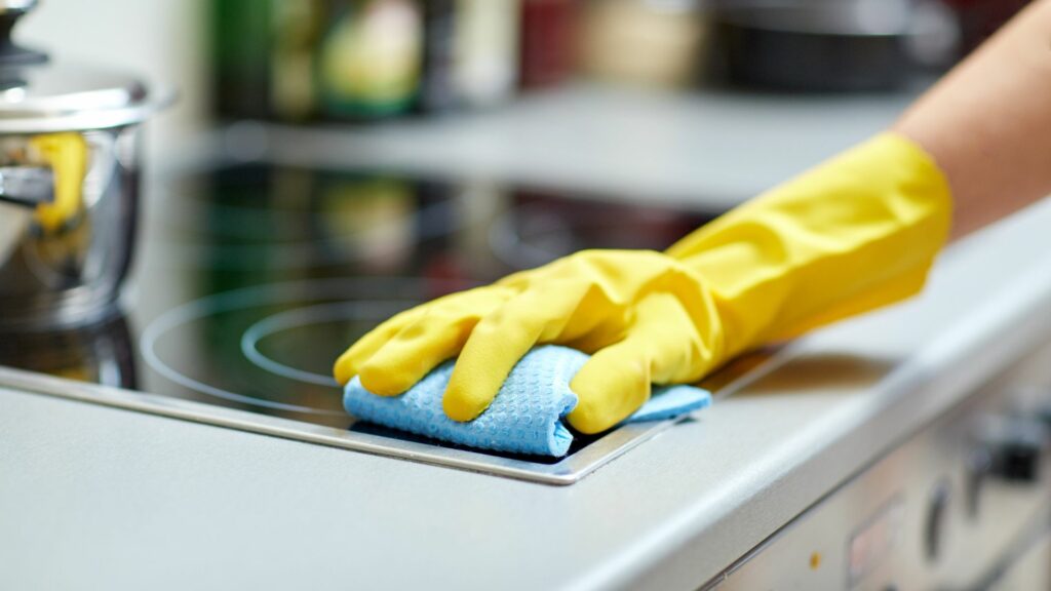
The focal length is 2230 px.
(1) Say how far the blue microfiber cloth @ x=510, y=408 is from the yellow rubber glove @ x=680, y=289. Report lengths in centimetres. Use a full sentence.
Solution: The distance from the blue microfiber cloth @ x=510, y=408 to the yellow rubber glove @ x=680, y=289 is 13.0 cm.
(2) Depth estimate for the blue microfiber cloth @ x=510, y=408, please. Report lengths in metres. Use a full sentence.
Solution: Measured from the camera, the blue microfiber cloth @ x=510, y=408 is 0.882 m away.
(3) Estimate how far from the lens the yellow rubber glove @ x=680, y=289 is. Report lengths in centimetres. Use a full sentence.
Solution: The yellow rubber glove @ x=680, y=289 is at a depth of 97.7 cm.
